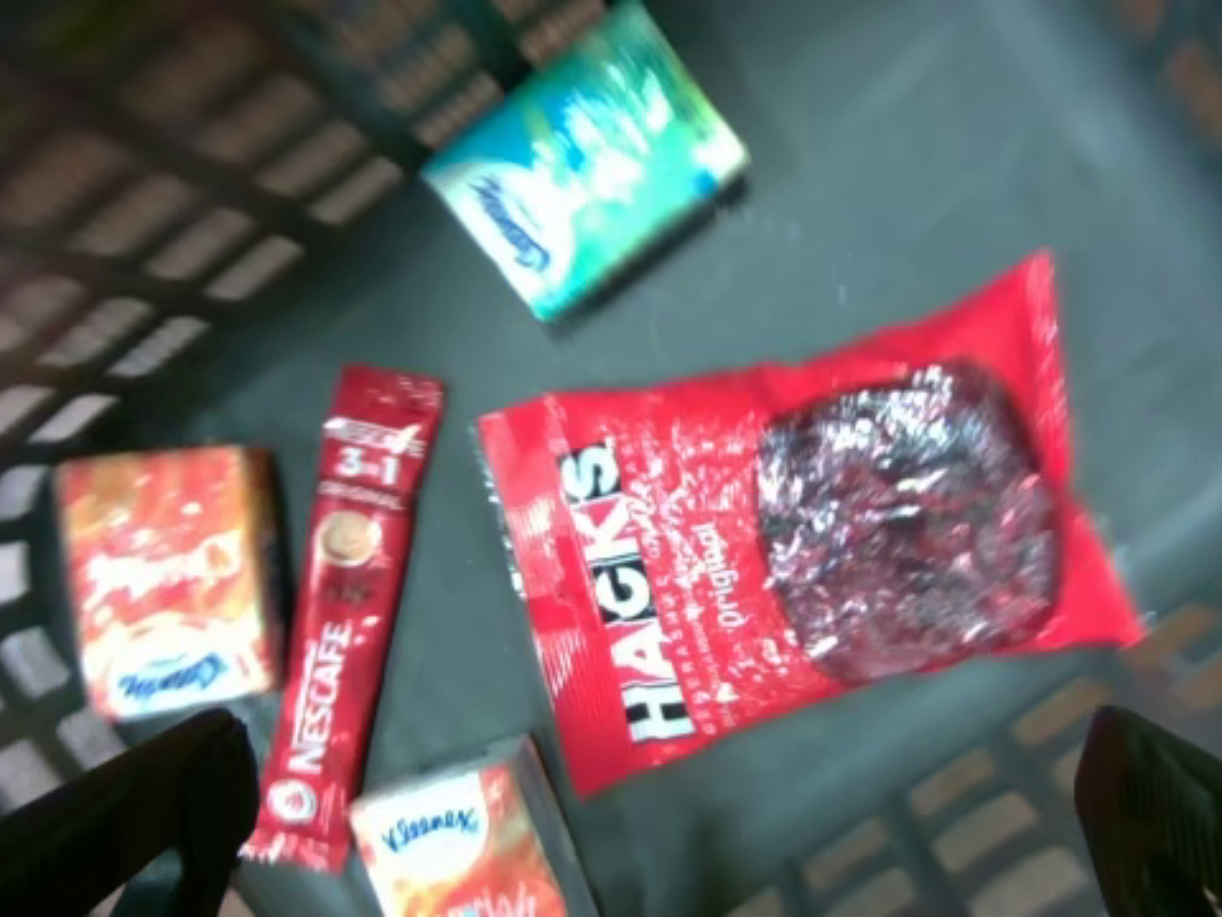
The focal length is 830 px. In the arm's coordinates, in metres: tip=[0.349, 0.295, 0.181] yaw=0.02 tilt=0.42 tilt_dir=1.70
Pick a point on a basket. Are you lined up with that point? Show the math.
Basket: at (148, 240)
Spot straight below the gripper: (688, 564)
Error right in the image ~ -0.128 m
Error up in the image ~ 0.081 m
Image right, in the arm's axes = (cos(yaw), sin(yaw)) = (cos(0.02), sin(0.02)) = (1.000, 0.020)
Image up, in the arm's axes = (-sin(yaw), cos(yaw)) = (-0.020, 1.000)
Move = error right * image right + error up * image up = -0.128 * (1.000, 0.020) + 0.081 * (-0.020, 1.000) = (-0.130, 0.078) m
Goal = tip + move = (0.349, 0.295) + (-0.130, 0.078) = (0.219, 0.373) m
Distance to move = sqrt((-0.130)**2 + 0.078**2) = 0.152 m
Lined up (within 0.02 m)? 0.152 >= 0.02, so no
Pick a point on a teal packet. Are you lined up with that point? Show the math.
Teal packet: at (607, 151)
Spot straight below the gripper: (688, 564)
Error right in the image ~ -0.024 m
Error up in the image ~ 0.111 m
Image right, in the arm's axes = (cos(yaw), sin(yaw)) = (cos(0.02), sin(0.02)) = (1.000, 0.020)
Image up, in the arm's axes = (-sin(yaw), cos(yaw)) = (-0.020, 1.000)
Move = error right * image right + error up * image up = -0.024 * (1.000, 0.020) + 0.111 * (-0.020, 1.000) = (-0.026, 0.111) m
Goal = tip + move = (0.349, 0.295) + (-0.026, 0.111) = (0.323, 0.406) m
Distance to move = sqrt((-0.026)**2 + 0.111**2) = 0.114 m
Lined up (within 0.02 m)? 0.114 >= 0.02, so no
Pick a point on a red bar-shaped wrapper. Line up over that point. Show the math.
Red bar-shaped wrapper: at (388, 403)
Spot straight below the gripper: (688, 564)
Error right in the image ~ -0.093 m
Error up in the image ~ 0.044 m
Image right, in the arm's axes = (cos(yaw), sin(yaw)) = (cos(0.02), sin(0.02)) = (1.000, 0.020)
Image up, in the arm's axes = (-sin(yaw), cos(yaw)) = (-0.020, 1.000)
Move = error right * image right + error up * image up = -0.093 * (1.000, 0.020) + 0.044 * (-0.020, 1.000) = (-0.094, 0.042) m
Goal = tip + move = (0.349, 0.295) + (-0.094, 0.042) = (0.255, 0.337) m
Distance to move = sqrt((-0.094)**2 + 0.042**2) = 0.103 m
Lined up already (within 0.02 m)? 0.103 >= 0.02, so no
